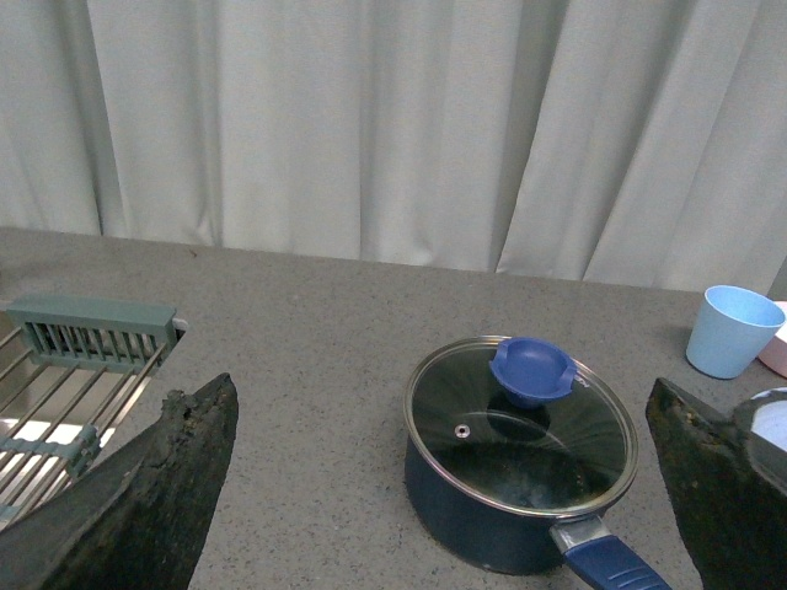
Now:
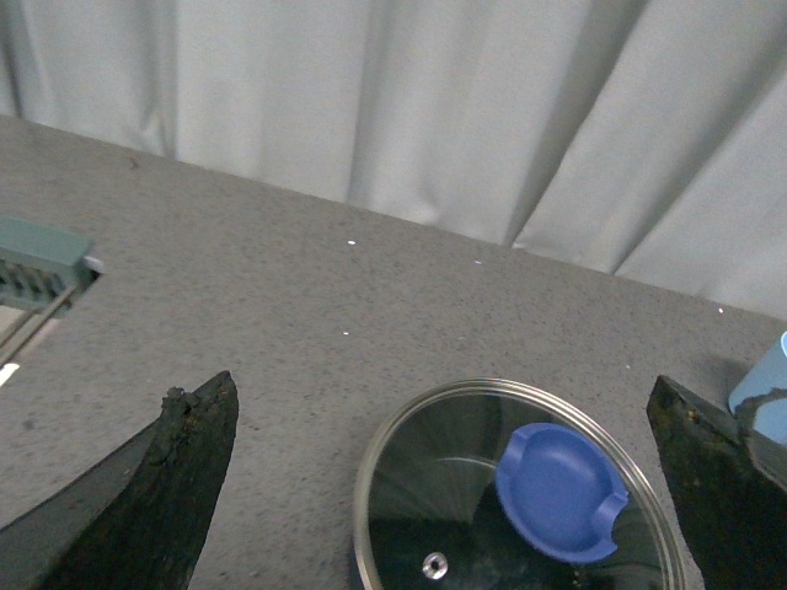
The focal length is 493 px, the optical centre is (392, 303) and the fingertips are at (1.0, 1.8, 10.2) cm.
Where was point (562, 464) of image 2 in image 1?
[533, 358]
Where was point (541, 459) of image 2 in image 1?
[520, 357]
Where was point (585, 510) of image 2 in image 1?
[552, 379]
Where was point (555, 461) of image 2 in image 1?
[529, 358]
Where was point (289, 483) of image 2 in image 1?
[353, 443]
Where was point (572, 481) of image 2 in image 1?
[541, 366]
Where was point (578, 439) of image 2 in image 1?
[541, 343]
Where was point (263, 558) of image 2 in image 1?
[344, 489]
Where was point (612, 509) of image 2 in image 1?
[569, 375]
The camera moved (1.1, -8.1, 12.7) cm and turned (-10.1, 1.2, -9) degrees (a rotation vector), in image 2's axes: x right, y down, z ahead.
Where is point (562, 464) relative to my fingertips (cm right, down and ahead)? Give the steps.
Same point in image 1: (533, 358)
Lens distortion: small
Without the rotation = (533, 358) rotated by (10.1, -1.2, 9) degrees = (517, 291)
Shift in y = 291 - 464 = -173 px
Pixels from centre = 291 - 303 = -12 px
Depth = (focal length × move down - pixels from centre × move ahead) / shift = (493 × (-8.1) - (-12) × 12.7) / (-173) = (-3993.3 - (-152.4)) / (-173) = -3840.9 / (-173) = 22.2 cm
Right of the camera = (x - centre x) × depth / focal length = (562 - 392) × 22.2 / 493 = 7.7 cm
Down from the camera = (y - centre y) × depth / focal length = (464 - 303) × 22.2 / 493 = 7.2 cm
From the fingertips = (right, down, depth) - fingertips = (7.7, 7.2, 22.2) - (1.0, 1.8, 10.2) = (6.7, 5.4, 12.0) cm
Is that point where the fingertips would close? no
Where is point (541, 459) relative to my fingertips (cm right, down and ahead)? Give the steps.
Same point in image 1: (520, 357)
Lens distortion: small
Without the rotation = (520, 357) rotated by (10.1, -1.2, 9) degrees = (505, 288)
Shift in y = 288 - 459 = -171 px
Pixels from centre = 288 - 303 = -15 px
Depth = (focal length × move down - pixels from centre × move ahead) / shift = (493 × (-8.1) - (-15) × 12.7) / (-171) = (-3993.3 - (-190.5)) / (-171) = -3802.8 / (-171) = 22.2 cm
Right of the camera = (x - centre x) × depth / focal length = (541 - 392) × 22.2 / 493 = 6.7 cm
Down from the camera = (y - centre y) × depth / focal length = (459 - 303) × 22.2 / 493 = 7.0 cm
From the fingertips = (right, down, depth) - fingertips = (6.7, 7.0, 22.2) - (1.0, 1.8, 10.2) = (5.7, 5.2, 12.0) cm
Is that point where the fingertips would close? no
